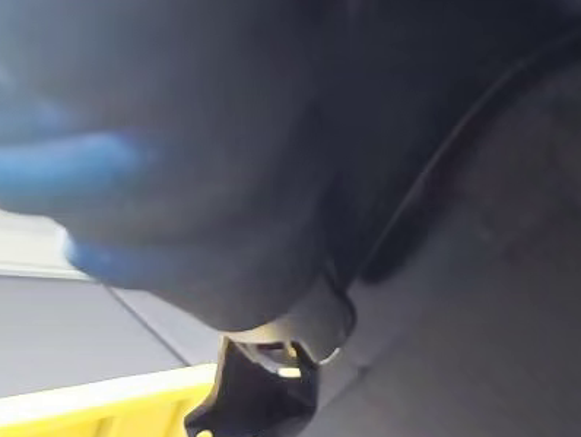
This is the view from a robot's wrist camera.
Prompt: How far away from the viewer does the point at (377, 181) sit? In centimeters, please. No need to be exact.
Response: 12 cm

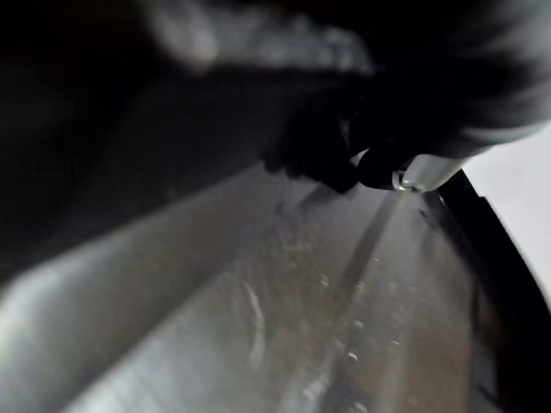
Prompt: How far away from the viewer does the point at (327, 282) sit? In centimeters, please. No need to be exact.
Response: 9 cm

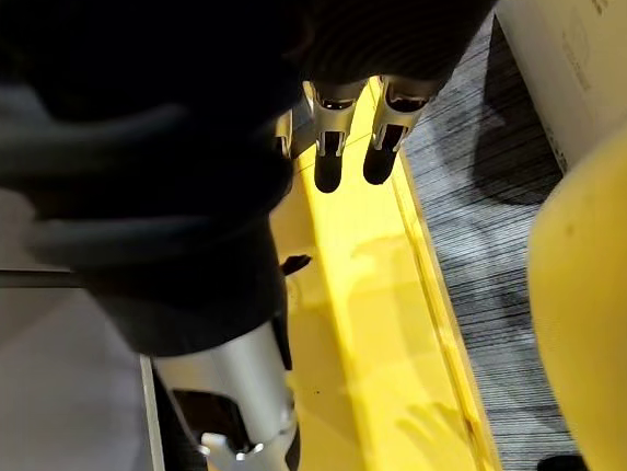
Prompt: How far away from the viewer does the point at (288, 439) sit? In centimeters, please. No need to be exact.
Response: 8 cm

